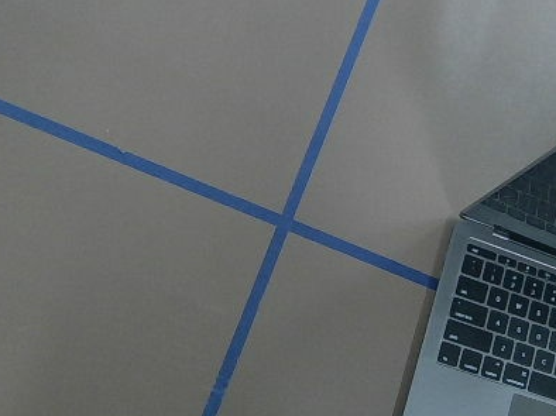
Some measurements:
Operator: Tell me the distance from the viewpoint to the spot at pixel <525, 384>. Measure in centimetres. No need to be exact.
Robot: I'd estimate 51 centimetres.
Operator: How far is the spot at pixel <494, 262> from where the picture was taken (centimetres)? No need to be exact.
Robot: Roughly 53 centimetres from the viewpoint.
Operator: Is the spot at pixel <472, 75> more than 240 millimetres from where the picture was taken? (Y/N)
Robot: Y.
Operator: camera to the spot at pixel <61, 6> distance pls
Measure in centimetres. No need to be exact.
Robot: The camera is 53 centimetres from the spot at pixel <61, 6>.
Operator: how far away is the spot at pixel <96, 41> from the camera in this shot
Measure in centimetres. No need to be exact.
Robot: Maybe 53 centimetres.
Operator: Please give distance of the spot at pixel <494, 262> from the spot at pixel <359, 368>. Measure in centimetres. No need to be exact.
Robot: Roughly 14 centimetres in a straight line.
